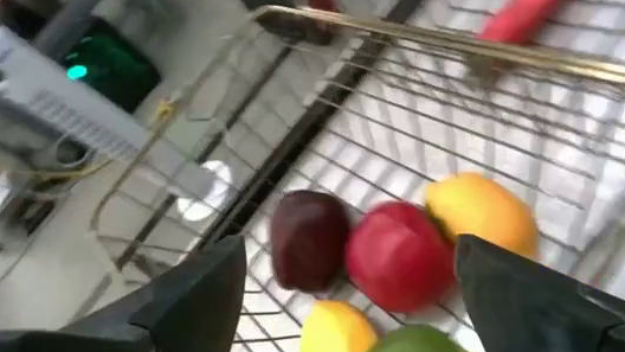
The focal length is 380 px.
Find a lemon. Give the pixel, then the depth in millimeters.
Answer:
[335, 340], 223 millimeters

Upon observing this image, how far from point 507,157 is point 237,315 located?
0.25 metres

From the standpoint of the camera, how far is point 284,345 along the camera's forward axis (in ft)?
0.97

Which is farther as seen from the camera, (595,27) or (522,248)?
(595,27)

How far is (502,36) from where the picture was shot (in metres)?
0.30

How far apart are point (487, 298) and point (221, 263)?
6.1cm

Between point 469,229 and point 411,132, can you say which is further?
point 411,132

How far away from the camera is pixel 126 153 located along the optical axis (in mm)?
1422

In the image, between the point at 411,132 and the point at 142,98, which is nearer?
the point at 411,132

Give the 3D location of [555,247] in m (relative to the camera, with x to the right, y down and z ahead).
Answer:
(0.155, 0.045, 0.240)

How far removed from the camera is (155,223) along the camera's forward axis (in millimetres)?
1811

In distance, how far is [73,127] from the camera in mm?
1278

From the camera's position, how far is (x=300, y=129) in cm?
38.5

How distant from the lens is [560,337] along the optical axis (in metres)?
0.07

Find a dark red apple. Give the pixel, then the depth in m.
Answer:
(309,242), 0.248 m

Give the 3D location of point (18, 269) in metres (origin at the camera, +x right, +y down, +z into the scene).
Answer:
(-1.810, 0.576, 2.329)

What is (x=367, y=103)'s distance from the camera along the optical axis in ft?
1.23

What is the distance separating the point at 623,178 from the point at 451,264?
0.13m

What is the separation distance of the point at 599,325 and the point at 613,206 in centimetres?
22.9
